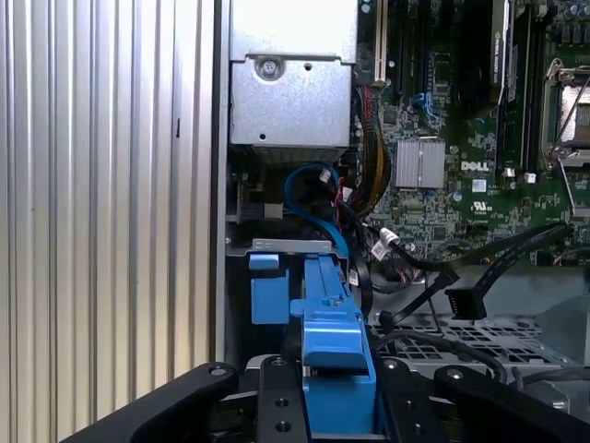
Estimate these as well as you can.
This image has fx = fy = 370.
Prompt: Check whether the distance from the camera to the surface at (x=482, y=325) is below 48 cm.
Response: yes

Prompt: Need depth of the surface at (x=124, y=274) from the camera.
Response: 35.6 cm

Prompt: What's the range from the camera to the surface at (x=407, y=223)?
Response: 33.9 cm

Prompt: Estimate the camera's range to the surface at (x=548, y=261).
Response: 34.1 cm

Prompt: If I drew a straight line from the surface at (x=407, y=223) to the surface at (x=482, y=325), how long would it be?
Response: 12.7 cm

